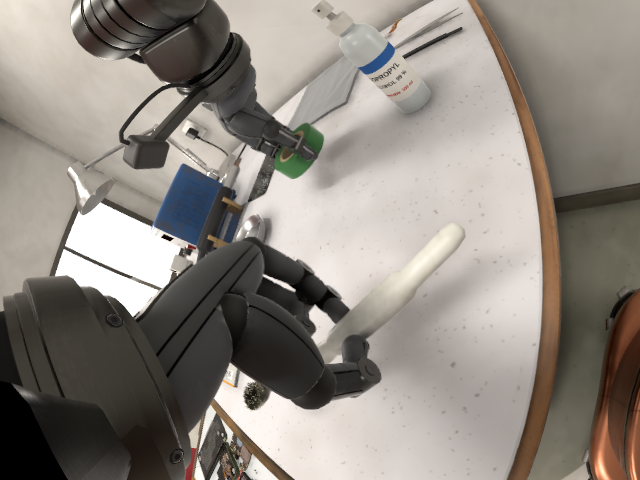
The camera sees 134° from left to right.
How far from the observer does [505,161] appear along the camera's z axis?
0.481 feet

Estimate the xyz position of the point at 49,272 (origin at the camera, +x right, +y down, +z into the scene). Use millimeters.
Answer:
(-1664, 200, 1082)

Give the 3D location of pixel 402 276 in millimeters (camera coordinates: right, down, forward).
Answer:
(37, 16, 118)

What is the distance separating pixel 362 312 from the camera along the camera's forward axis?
0.418ft

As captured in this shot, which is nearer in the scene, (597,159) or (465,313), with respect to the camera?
(465,313)

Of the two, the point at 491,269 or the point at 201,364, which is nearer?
the point at 201,364

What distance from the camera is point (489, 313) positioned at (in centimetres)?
12.4

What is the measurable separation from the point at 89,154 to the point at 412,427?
72.69 inches

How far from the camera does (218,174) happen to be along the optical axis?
2.603ft

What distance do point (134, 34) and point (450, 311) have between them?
244 mm

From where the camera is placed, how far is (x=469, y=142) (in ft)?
0.574

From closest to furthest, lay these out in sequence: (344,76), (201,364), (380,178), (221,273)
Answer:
(201,364)
(221,273)
(380,178)
(344,76)

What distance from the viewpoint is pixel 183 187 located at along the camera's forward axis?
0.503 meters

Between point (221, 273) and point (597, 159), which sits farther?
point (597, 159)

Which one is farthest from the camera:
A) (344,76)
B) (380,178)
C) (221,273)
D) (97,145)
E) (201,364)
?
(97,145)

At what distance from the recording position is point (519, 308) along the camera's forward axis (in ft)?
0.367

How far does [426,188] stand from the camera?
0.193 metres

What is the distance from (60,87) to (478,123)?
1.358 meters

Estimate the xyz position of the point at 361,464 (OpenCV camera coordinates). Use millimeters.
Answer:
(27, 147, 135)

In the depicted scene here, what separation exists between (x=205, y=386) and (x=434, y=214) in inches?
6.78

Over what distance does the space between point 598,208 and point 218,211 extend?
1141 millimetres

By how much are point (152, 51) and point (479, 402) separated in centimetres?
28.8

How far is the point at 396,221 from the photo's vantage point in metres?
0.205
